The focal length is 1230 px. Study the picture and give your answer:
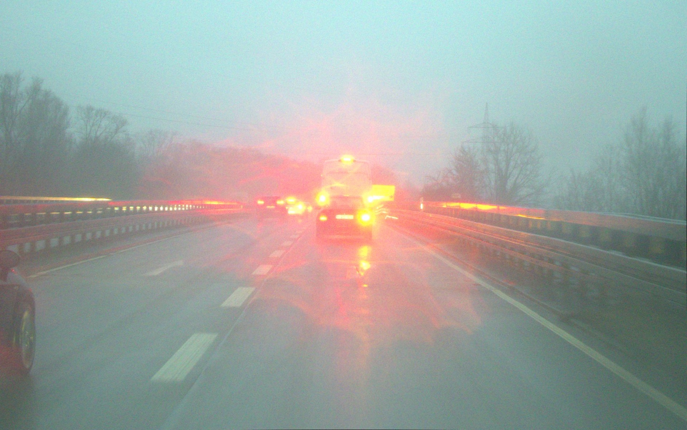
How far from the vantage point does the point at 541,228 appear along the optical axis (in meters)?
22.2

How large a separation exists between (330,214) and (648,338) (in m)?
23.4

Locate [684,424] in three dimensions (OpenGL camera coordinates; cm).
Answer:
(239, -148, -855)

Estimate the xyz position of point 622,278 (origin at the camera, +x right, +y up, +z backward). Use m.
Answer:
(3.07, -0.74, -13.42)

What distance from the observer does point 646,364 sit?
35.4 feet

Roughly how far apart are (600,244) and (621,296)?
411 centimetres

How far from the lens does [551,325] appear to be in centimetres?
1400

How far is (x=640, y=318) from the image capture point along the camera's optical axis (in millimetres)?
13567

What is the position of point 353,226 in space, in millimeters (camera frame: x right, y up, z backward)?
(365, -446, -35386)

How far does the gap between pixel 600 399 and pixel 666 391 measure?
54 cm

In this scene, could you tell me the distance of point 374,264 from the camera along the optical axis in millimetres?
35455

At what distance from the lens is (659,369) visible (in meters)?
10.3

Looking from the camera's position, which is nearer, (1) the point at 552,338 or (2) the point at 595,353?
(2) the point at 595,353

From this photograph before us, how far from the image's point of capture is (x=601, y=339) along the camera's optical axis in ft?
40.1

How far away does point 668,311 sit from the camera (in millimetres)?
13045

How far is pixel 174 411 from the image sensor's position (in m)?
8.29

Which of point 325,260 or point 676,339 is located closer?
point 676,339

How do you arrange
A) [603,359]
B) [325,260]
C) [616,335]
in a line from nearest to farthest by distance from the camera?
[603,359] → [616,335] → [325,260]

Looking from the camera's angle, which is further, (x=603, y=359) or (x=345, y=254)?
(x=345, y=254)

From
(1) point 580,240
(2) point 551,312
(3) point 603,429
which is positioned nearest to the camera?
(3) point 603,429

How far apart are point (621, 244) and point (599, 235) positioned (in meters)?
1.34

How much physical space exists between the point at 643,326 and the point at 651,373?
2731 mm

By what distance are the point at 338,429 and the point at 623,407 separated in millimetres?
2388
